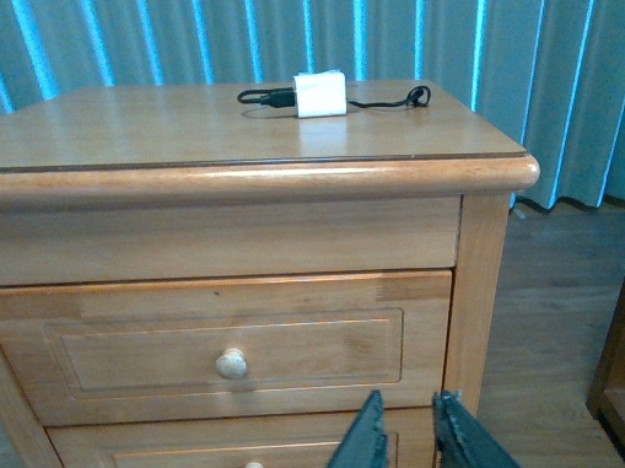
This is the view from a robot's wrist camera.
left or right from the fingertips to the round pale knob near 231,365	Left.
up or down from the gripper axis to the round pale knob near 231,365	Down.
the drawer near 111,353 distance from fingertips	15 inches.
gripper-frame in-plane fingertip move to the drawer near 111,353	Left 9 inches / down 7 inches.
